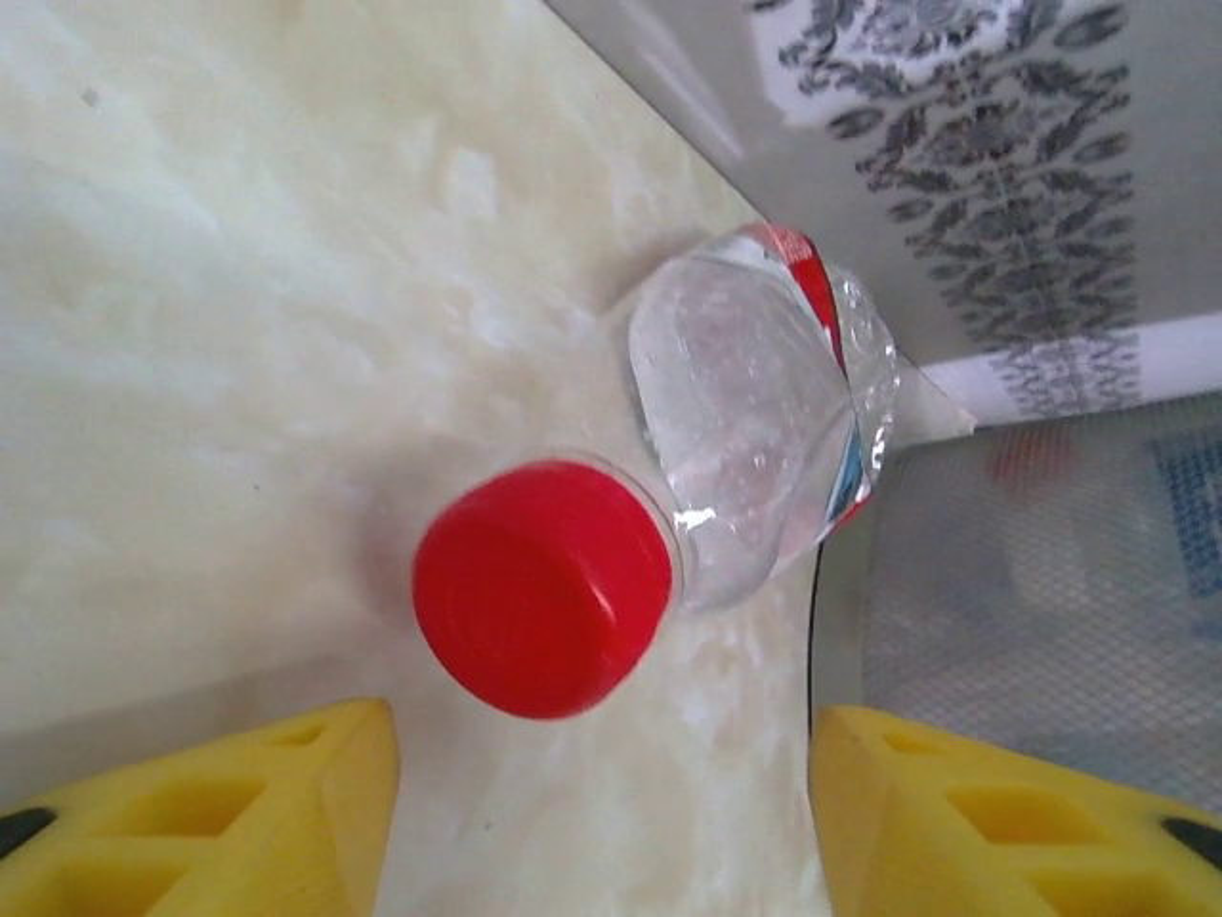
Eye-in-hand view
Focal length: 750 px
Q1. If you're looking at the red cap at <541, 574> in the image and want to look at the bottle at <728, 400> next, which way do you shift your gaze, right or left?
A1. right

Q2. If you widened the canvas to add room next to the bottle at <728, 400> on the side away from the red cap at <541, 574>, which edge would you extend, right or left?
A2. right

